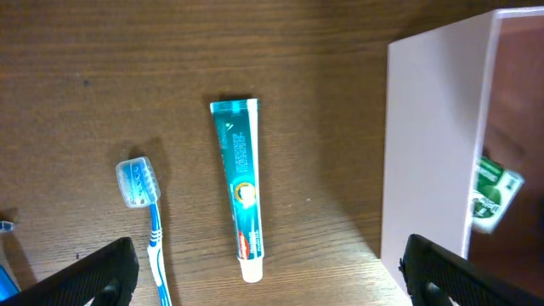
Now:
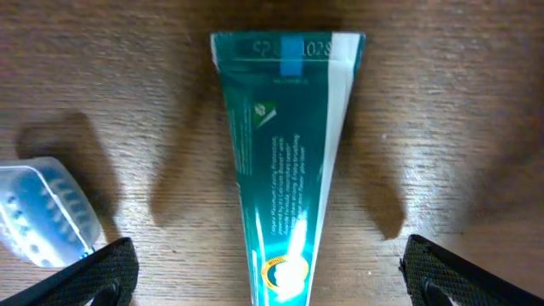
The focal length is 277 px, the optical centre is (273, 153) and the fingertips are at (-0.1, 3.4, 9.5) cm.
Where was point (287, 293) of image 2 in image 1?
[247, 203]
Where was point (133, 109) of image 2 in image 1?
[179, 134]
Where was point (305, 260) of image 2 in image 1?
[253, 185]
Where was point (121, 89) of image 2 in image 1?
[175, 127]
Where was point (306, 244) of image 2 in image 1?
[251, 177]
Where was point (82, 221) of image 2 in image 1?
[155, 187]
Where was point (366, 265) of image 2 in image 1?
[287, 201]
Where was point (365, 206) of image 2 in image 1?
[277, 166]
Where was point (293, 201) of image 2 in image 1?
[243, 157]
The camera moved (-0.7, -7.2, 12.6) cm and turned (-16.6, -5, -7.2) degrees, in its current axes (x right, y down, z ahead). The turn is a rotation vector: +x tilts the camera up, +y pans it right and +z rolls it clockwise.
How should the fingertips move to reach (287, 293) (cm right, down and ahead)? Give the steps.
Match in image 1: (247, 203)
Lens distortion: small
With the camera's turn undone = (247, 203) rotated by (16.6, 5, 7.2) degrees = (271, 120)
Parallax in y = 120 − 293 = -173 px
Pixels from centre = 120 − 153 = -33 px
Depth = (focal length × move down − pixels from centre × move ahead) ÷ parallax = (277 × (-7.2) − (-33) × 12.6) ÷ (-173) = (-1994.4 − (-415.8)) ÷ (-173) = -1578.6 ÷ (-173) = 9.1 cm
Right of the camera = (x − centre x) × depth ÷ focal length = (287 − 273) × 9.1 ÷ 277 = 0.5 cm
Down from the camera = (y − centre y) × depth ÷ focal length = (293 − 153) × 9.1 ÷ 277 = 4.6 cm
From the fingertips = (right, down, depth) − fingertips = (0.5, 4.6, 9.1) − (-0.1, 3.4, 9.5) = (0.6, 1.2, -0.4) cm
If I closed now, would that point be between the fingertips? yes
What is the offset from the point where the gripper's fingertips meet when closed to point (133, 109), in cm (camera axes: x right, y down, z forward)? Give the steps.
Match in image 1: (179, 134)
Lens distortion: small
With the camera's turn undone = (179, 134) rotated by (16.6, 5, 7.2) degrees = (208, 40)
Parallax in x = 208 − 133 = 75 px
Pixels from centre = 208 − 273 = -65 px
Depth = (focal length × move right − pixels from centre × move ahead) ÷ parallax = (277 × (-0.7) − (-65) × 12.6) ÷ 75 = (-193.9 − (-819)) ÷ 75 = 625.1 ÷ 75 = 8.3 cm
Right of the camera = (x − centre x) × depth ÷ focal length = (133 − 273) × 8.3 ÷ 277 = -4.2 cm
Down from the camera = (y − centre y) × depth ÷ focal length = (109 − 153) × 8.3 ÷ 277 = -1.3 cm
From the fingertips = (right, down, depth) − fingertips = (-4.2, -1.3, 8.3) − (-0.1, 3.4, 9.5) = (-4.1, -4.7, -1.2) cm
If I closed now, would that point be between the fingertips? no
